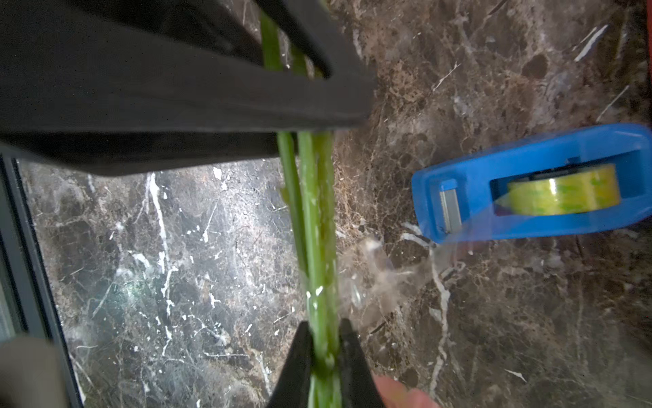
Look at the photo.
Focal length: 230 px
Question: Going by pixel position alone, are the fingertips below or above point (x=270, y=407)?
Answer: Above

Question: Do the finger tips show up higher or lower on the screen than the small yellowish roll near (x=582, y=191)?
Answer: Lower

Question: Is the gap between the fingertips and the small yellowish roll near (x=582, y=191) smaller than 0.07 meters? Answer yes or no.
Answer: No

